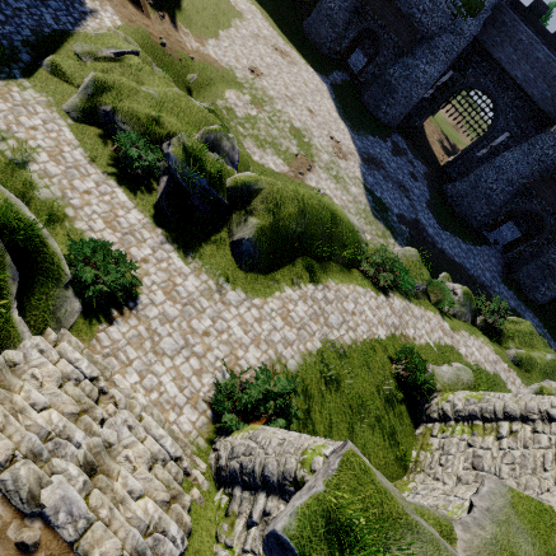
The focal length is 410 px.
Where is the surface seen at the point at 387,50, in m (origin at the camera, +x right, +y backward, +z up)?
(9.01, -33.50, 18.99)

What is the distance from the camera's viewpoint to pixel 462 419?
1391 cm

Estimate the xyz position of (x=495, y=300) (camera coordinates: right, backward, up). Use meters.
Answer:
(11.94, -23.49, -1.19)

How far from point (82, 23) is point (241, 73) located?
1120 cm

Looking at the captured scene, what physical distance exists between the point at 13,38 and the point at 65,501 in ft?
49.5

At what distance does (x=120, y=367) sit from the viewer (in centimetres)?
946

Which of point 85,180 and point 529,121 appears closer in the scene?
point 85,180

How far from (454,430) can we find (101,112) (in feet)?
51.7

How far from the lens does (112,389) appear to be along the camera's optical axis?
8.81m

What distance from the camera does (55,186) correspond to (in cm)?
1129

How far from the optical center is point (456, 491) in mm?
11431

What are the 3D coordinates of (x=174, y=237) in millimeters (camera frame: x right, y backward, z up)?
(-3305, -12691, 1315)

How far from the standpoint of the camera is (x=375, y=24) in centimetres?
3310

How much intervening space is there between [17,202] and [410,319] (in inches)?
610

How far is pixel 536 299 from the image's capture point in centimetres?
3508

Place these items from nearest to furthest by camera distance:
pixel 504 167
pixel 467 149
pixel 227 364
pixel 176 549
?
1. pixel 176 549
2. pixel 227 364
3. pixel 504 167
4. pixel 467 149

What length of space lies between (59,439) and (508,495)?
28.4 ft

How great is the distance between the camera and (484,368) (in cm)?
2034

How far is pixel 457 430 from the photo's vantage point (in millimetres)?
13623

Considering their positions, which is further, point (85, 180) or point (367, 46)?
point (367, 46)

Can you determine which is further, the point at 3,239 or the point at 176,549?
the point at 3,239

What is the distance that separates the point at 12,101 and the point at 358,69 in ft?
113

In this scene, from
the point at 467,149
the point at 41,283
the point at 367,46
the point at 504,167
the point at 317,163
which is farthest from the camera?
the point at 367,46
